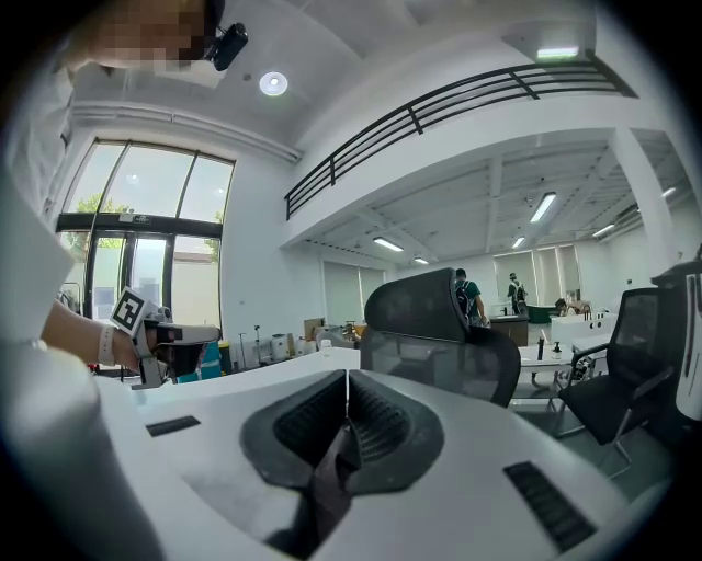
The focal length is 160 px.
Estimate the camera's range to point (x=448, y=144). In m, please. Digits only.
1.158
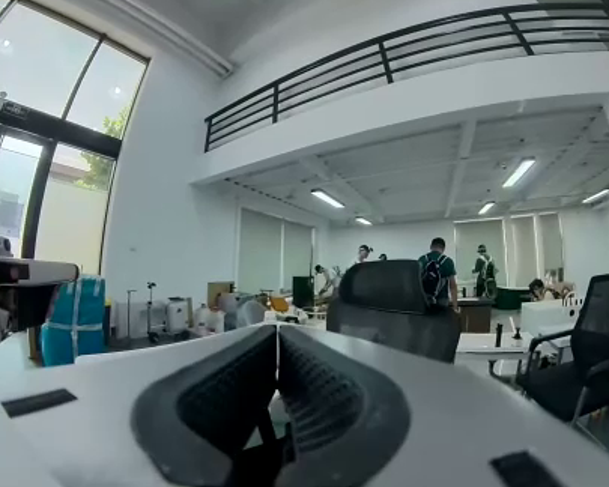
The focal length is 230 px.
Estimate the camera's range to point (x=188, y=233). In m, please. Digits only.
3.378
